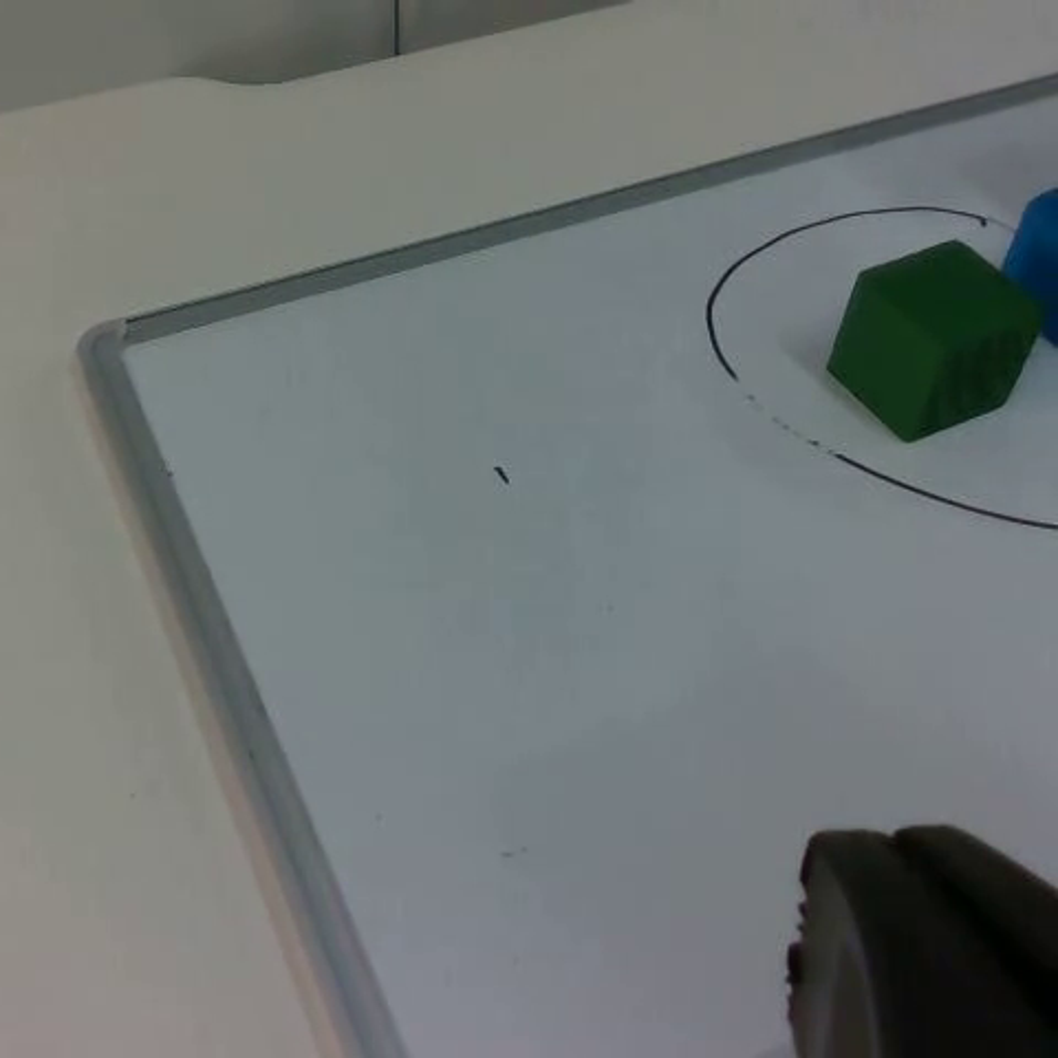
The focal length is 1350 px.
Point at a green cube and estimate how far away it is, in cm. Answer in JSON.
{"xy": [940, 340], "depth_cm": 50.2}
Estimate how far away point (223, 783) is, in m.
0.436
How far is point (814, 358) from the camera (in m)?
0.570
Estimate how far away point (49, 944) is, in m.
0.400
